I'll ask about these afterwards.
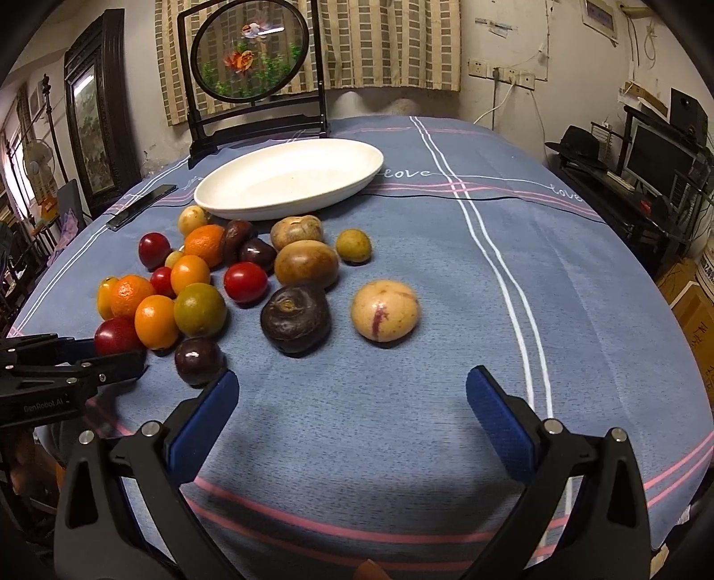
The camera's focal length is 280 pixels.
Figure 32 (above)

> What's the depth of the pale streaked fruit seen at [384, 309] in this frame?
5.8 inches
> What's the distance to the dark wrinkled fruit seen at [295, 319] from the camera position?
6.0 inches
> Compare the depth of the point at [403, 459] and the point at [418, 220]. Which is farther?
The point at [418, 220]
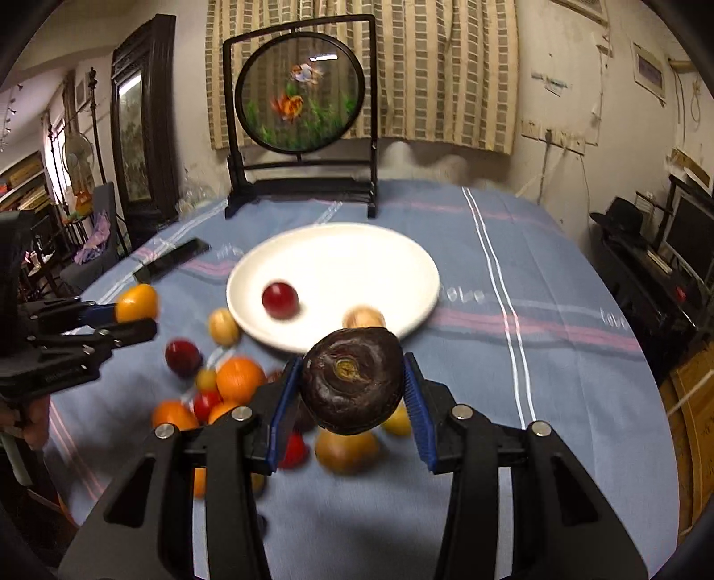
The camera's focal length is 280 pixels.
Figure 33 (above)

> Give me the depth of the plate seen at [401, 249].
14.8 inches
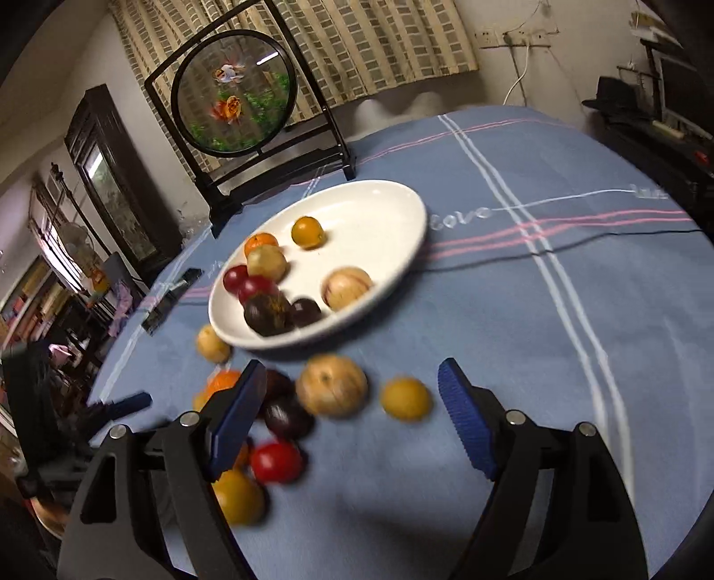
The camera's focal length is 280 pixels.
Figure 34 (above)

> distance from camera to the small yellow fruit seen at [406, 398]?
5.4 inches
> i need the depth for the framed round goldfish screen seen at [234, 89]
16.1 inches
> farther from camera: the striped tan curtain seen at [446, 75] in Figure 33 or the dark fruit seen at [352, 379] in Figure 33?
The striped tan curtain
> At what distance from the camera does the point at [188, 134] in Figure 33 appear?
47.9 inches
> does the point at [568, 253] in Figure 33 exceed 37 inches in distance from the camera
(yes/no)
No
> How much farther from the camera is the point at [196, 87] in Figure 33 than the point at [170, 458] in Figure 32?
38.0 inches
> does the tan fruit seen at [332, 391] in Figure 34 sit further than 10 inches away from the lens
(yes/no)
No
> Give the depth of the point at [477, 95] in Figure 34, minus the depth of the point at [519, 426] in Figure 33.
24.8 inches
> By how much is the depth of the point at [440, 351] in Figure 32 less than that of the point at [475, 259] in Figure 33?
9.1 inches
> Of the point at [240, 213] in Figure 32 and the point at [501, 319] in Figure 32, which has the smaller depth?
The point at [501, 319] in Figure 32
